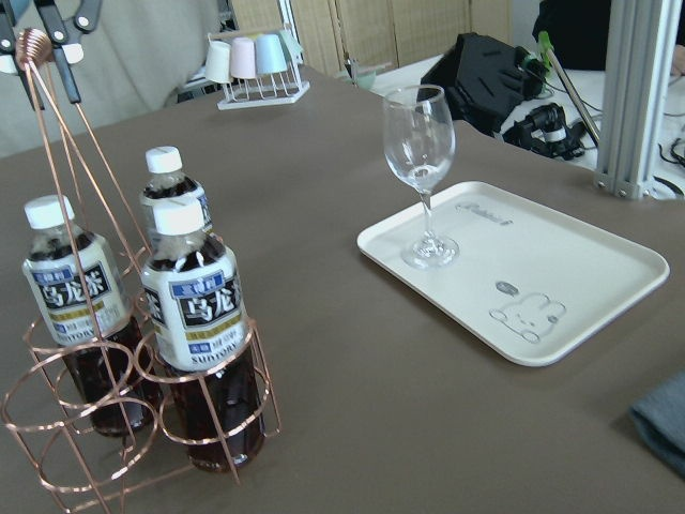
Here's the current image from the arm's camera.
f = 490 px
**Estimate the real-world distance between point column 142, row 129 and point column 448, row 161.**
distance from point column 142, row 129 to point column 448, row 161 is roughly 106.5 centimetres

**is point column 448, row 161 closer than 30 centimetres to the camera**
No

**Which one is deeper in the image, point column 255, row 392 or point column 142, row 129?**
Of point column 142, row 129 and point column 255, row 392, the one with the larger depth is point column 142, row 129.

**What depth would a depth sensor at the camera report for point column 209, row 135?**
The camera sees point column 209, row 135 at a depth of 118.3 centimetres.

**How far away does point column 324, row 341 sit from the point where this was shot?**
Relative to the camera, point column 324, row 341 sits at a depth of 52.4 centimetres.

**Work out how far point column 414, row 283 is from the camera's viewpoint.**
Point column 414, row 283 lies at roughly 56.4 centimetres from the camera.

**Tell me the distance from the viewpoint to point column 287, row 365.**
Point column 287, row 365 has a depth from the camera of 50.4 centimetres.

